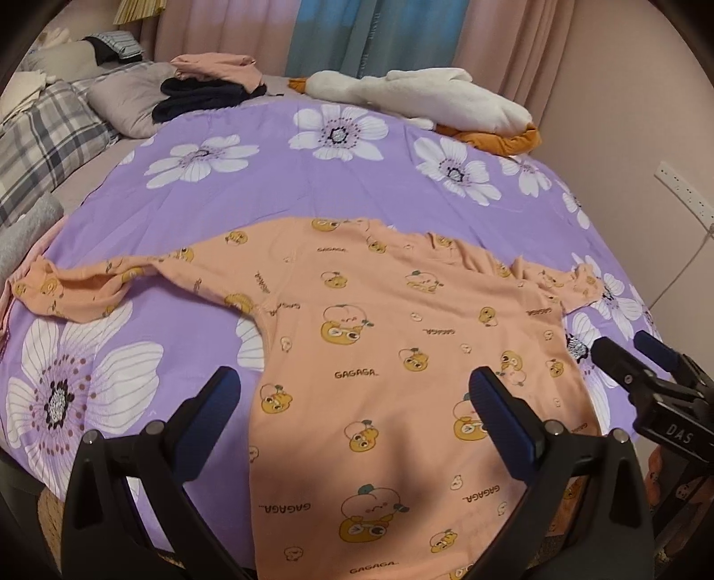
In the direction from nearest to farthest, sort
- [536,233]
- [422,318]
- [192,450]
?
1. [192,450]
2. [422,318]
3. [536,233]

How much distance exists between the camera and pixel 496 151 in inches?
25.98

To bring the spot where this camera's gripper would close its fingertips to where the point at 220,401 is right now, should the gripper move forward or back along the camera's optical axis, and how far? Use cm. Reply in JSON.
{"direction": "back", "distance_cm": 4.3}

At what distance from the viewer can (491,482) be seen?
0.160 m

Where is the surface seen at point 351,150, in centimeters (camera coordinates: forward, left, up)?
(57.6, 1.5, 32.8)

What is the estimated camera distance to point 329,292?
0.865ft

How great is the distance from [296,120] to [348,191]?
1.044 feet

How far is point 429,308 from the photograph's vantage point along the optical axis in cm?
27.8

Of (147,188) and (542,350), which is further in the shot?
(147,188)

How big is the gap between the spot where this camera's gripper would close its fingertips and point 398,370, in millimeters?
98

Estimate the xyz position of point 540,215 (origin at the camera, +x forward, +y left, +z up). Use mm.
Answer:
(598, -490, 206)

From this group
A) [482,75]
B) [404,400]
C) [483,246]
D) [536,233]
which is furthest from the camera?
[482,75]

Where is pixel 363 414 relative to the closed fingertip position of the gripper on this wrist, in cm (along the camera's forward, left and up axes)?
(5.2, -0.3, -5.3)

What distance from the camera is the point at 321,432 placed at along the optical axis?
0.551 ft

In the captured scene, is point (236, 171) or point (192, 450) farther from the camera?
point (236, 171)

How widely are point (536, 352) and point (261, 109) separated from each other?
2.473ft

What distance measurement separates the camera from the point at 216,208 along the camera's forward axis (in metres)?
0.332

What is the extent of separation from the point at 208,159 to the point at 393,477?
569mm

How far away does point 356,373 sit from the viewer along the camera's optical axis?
208 millimetres

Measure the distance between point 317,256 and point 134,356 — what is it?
0.215m

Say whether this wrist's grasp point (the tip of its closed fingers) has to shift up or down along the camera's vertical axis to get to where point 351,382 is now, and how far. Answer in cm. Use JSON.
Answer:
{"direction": "down", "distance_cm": 3.4}

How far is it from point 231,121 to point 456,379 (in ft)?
2.379

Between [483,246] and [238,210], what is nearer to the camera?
[238,210]

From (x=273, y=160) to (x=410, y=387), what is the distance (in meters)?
0.476

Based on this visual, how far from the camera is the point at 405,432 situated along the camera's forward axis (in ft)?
0.587

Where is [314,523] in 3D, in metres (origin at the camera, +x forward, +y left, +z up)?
(0.125, 0.027, -0.146)

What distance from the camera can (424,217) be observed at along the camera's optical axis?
42.0cm
